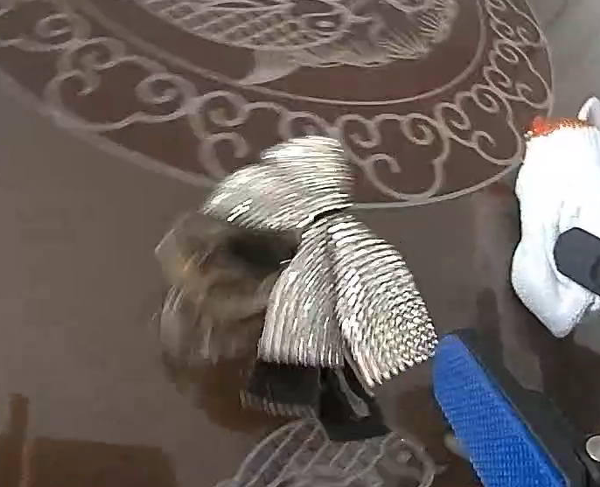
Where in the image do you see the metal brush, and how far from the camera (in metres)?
(305, 271), 0.121 metres

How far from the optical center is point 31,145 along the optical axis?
166 mm

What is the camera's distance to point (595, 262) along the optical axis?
0.177 meters

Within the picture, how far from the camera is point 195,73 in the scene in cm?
20.2

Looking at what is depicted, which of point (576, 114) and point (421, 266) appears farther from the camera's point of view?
point (576, 114)

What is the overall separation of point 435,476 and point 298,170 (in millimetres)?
110

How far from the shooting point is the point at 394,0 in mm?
269

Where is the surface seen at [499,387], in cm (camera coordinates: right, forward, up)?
(3.8, 9.4, -2.7)

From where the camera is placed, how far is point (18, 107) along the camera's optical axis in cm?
17.0

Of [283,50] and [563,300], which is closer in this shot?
[563,300]

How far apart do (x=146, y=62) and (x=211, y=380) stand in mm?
124

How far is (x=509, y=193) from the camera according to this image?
0.758 ft

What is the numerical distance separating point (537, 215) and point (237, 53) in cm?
14.0

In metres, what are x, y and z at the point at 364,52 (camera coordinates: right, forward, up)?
(0.032, 0.241, 0.088)

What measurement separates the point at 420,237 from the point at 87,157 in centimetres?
12.5

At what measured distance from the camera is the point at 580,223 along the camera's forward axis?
0.193m

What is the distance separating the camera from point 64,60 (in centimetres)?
18.5

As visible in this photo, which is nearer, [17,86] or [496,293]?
[17,86]
